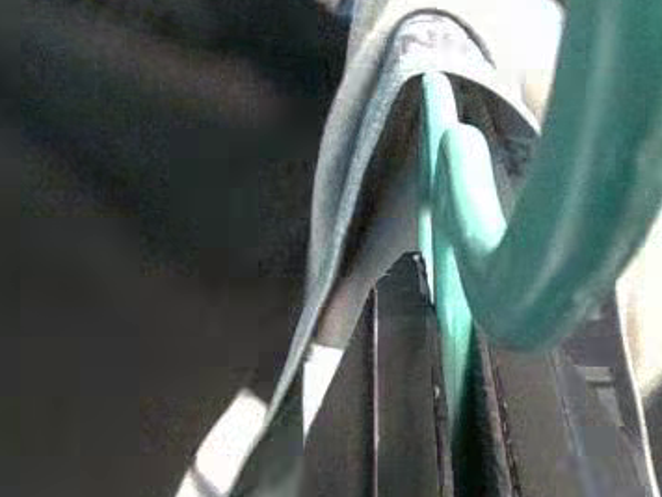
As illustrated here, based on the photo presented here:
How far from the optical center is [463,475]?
0.075 metres

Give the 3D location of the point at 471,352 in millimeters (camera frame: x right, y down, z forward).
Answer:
(15, 11, 80)

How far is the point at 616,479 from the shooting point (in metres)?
0.070

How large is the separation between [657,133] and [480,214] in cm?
2.4

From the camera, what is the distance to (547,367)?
76mm

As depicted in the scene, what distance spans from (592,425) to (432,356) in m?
0.017

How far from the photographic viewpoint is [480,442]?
7.3 cm

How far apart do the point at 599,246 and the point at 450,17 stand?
9.5 centimetres

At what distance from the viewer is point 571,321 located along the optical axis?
0.219 ft

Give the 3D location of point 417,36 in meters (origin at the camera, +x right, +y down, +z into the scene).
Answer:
(0.016, -0.039, 0.138)

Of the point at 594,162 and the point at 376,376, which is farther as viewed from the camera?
the point at 376,376

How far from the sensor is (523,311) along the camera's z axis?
6.7 centimetres

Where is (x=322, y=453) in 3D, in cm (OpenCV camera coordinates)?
(-0.1, 2.0, 7.6)

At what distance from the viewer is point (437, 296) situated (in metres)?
0.089

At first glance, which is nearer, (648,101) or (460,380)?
(648,101)

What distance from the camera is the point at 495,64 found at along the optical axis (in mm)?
136

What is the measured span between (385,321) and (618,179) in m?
0.033

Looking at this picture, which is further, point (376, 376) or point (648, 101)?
point (376, 376)

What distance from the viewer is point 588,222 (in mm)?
61
